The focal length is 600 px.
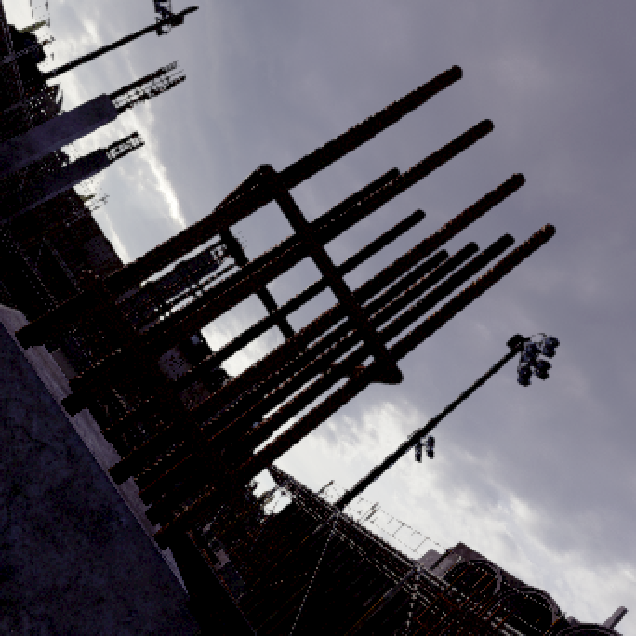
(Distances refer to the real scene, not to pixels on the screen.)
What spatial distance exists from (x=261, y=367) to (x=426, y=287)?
2.17 feet

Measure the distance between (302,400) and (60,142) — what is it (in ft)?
51.8

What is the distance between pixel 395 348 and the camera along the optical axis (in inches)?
50.4

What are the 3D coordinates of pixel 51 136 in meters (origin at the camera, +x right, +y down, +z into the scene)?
(-6.93, -4.73, 14.63)

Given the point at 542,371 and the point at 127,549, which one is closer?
the point at 127,549

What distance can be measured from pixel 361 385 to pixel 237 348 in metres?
0.47

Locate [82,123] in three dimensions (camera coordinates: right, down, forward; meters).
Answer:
(-6.22, -5.17, 14.92)

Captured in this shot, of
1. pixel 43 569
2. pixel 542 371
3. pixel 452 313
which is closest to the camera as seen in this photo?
pixel 43 569

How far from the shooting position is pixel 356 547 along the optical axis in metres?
18.0

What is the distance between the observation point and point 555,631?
12.7 m

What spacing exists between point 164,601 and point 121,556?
11 cm

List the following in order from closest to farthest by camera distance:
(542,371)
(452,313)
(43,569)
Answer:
(43,569)
(452,313)
(542,371)

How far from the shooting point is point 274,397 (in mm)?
1487

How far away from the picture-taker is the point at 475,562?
51.0 ft

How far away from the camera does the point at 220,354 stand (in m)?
1.58

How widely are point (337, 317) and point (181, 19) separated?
34.2 m

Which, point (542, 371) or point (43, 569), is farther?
point (542, 371)

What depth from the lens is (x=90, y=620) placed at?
3.23ft

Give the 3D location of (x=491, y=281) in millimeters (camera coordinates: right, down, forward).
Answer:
(390, -90, 1372)

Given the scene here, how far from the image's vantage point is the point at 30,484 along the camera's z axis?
95 cm

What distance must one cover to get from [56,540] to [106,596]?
0.41 feet

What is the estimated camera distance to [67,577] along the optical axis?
0.97m
